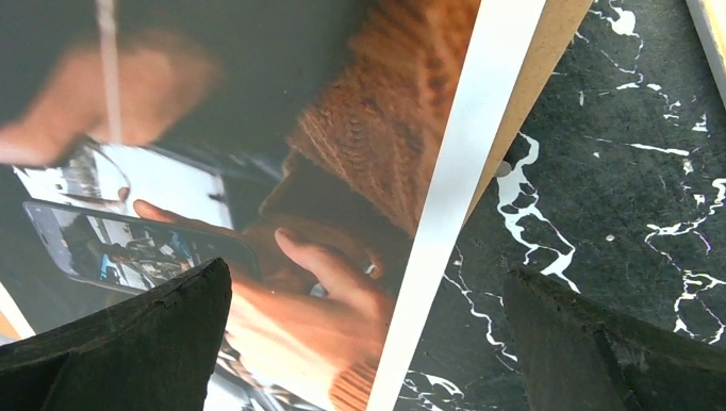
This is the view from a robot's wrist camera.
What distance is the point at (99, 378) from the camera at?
3.1 in

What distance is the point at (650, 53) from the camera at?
5.0 in

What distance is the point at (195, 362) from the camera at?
4.7 in

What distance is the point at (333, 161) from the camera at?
6.9 in

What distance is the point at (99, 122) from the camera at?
7.6 in

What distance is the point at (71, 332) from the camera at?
3.4 in

